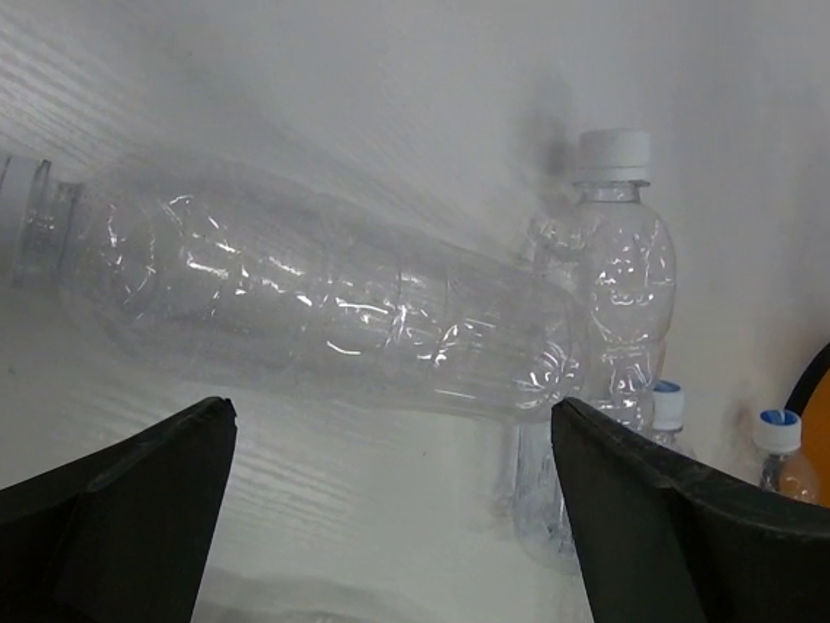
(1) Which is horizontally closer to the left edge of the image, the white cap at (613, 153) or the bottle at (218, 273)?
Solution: the bottle
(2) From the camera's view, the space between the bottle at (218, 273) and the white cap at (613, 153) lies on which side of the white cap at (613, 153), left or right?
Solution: left
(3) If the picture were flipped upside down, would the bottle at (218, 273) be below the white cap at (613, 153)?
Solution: no
